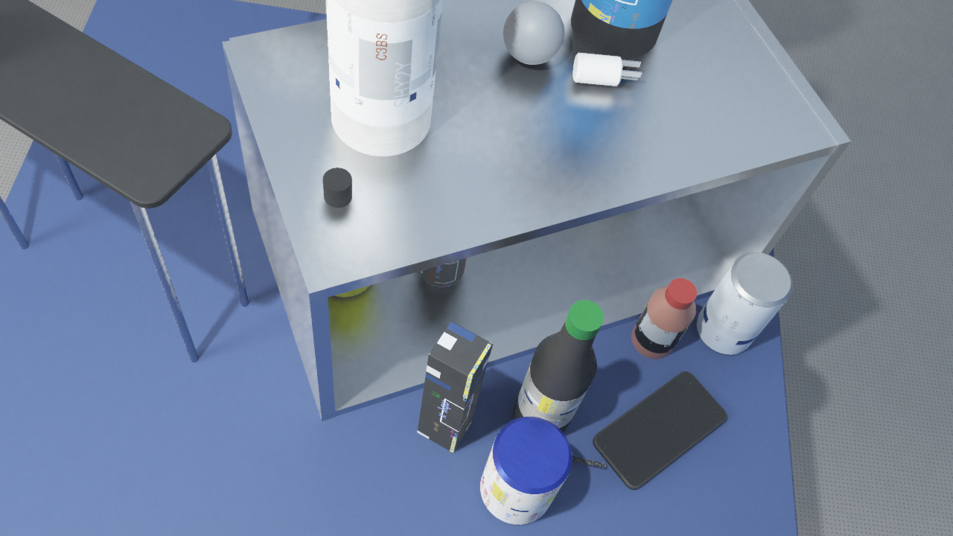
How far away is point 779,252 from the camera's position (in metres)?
1.949

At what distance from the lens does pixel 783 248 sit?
6.417 ft

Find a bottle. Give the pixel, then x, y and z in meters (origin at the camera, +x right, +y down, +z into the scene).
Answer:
(665, 318), at (0.197, 0.053, 0.949)

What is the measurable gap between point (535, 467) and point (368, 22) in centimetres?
41.6

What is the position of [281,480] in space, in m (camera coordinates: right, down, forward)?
(-0.193, 0.211, 0.903)

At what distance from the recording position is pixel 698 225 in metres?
1.101

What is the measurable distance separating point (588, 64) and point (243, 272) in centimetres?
45.1

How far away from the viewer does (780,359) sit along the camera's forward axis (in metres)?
1.035

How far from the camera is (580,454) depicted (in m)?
0.951

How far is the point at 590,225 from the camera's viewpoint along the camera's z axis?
1.084 meters

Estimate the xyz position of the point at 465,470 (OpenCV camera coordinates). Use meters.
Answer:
(-0.011, 0.206, 0.929)

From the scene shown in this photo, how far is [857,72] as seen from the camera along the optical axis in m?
2.257

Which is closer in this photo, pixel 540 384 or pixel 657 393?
pixel 540 384

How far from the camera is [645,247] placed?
3.531 feet

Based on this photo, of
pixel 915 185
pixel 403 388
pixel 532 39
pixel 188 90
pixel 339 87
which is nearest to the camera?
pixel 339 87

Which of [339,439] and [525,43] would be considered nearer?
[525,43]

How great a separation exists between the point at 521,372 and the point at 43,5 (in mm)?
1668

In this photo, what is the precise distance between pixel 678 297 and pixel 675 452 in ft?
0.542
